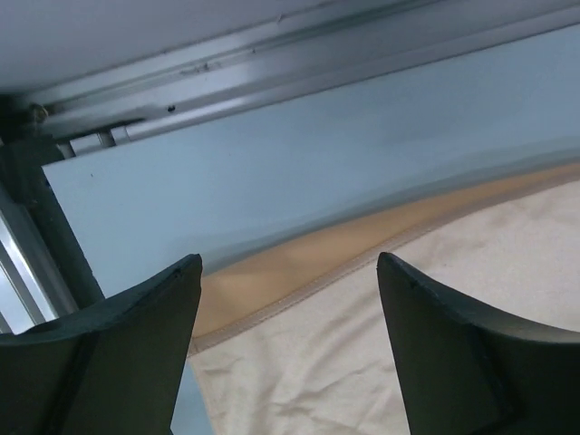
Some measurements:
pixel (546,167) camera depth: 20.3cm
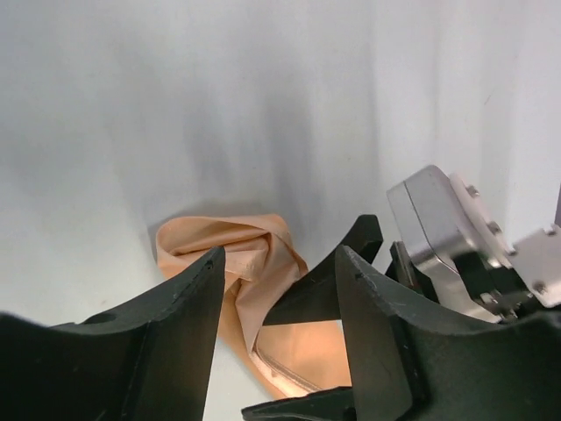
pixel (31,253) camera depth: 17.5cm
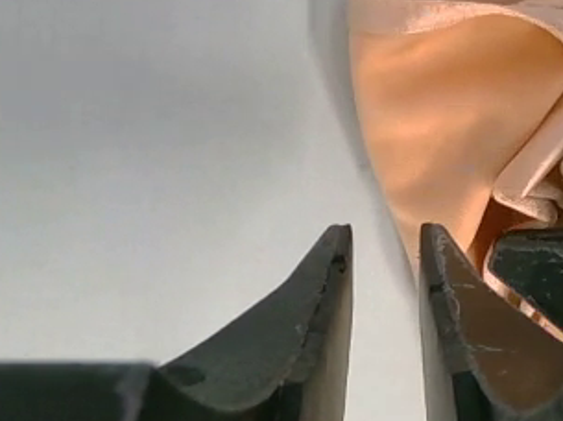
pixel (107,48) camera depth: 16.7cm
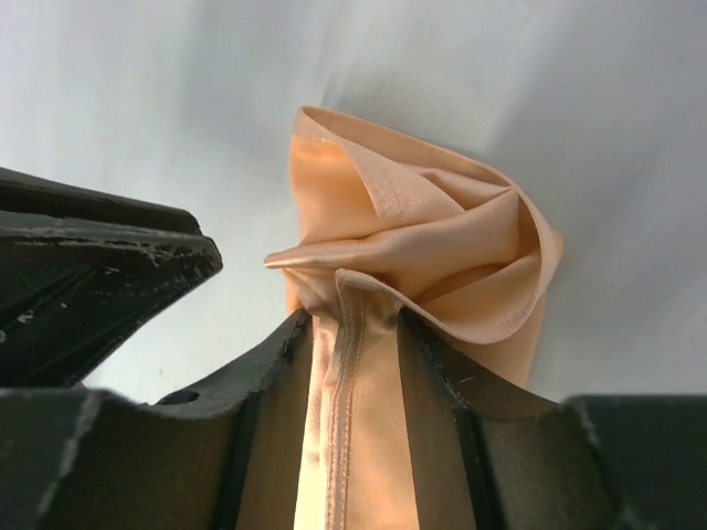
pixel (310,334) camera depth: 13.6cm
